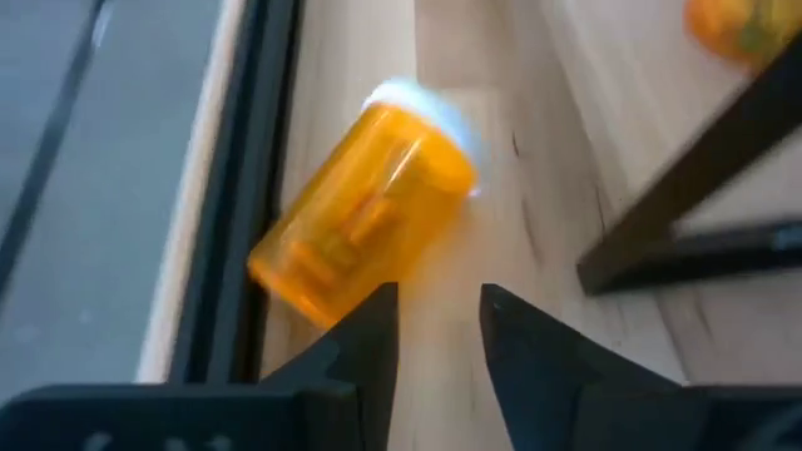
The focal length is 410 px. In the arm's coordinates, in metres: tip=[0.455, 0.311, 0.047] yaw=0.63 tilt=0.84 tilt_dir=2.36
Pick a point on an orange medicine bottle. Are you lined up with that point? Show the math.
Orange medicine bottle: pixel (394, 182)
Where the gripper would land if lowered vertically: (449, 322)
Offset right in the picture: about -0.009 m
Offset up in the picture: about 0.028 m
Picture right, in the arm's axes = (cos(yaw), sin(yaw)) = (cos(0.63), sin(0.63)) = (0.808, 0.589)
Picture up, in the arm's axes = (-sin(yaw), cos(yaw)) = (-0.589, 0.808)
Move = offset right * picture right + offset up * picture up = -0.009 * (0.808, 0.589) + 0.028 * (-0.589, 0.808) = (-0.024, 0.017) m
New position = tip + move = (0.455, 0.311) + (-0.024, 0.017) = (0.431, 0.328) m
Distance to move = sqrt((-0.024)^2 + 0.017^2) = 0.029 m
Lined up (within 0.02 m)? 0.029 >= 0.02, so no
